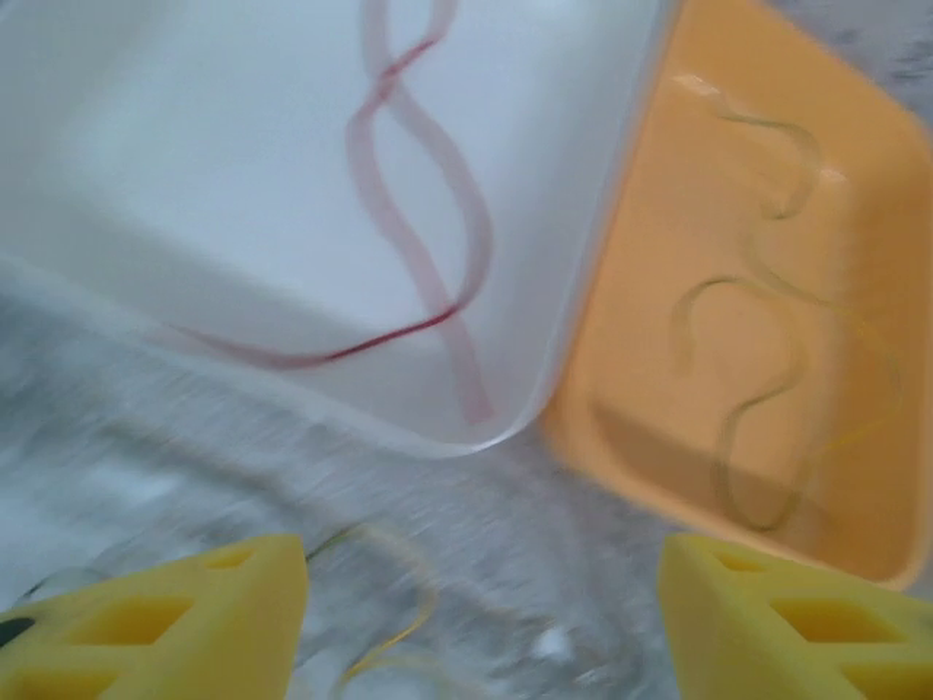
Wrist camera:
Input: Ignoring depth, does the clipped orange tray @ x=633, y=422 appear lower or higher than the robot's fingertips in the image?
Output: In the image, the clipped orange tray @ x=633, y=422 appears higher than the robot's fingertips.
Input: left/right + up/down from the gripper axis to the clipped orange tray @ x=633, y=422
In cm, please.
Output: The gripper should go 9 cm to the right and 12 cm down.
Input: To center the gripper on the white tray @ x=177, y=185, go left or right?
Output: I'm going with left.
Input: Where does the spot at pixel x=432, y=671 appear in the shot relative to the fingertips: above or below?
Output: In the shot, the spot at pixel x=432, y=671 is below the fingertips.
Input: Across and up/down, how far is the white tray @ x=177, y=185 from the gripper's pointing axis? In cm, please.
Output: To center the white tray @ x=177, y=185 on the tool axis, the gripper moves 16 cm to the left and 2 cm up.
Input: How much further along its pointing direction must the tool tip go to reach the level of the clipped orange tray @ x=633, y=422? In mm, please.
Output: That'd be 230 mm.
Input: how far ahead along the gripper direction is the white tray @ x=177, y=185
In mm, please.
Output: About 227 mm along the axis.
